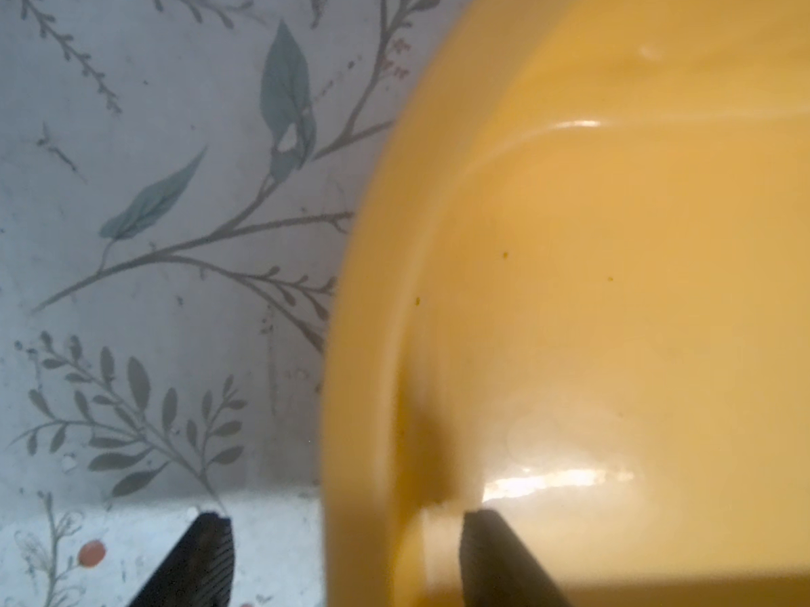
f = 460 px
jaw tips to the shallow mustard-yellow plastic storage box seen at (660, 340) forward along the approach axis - 2.1 cm
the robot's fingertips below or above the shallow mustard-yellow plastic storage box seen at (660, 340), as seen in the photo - below
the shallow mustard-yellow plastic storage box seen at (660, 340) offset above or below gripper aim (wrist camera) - 3.1 cm up
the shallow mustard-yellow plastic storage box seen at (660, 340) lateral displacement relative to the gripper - 7.0 cm to the right
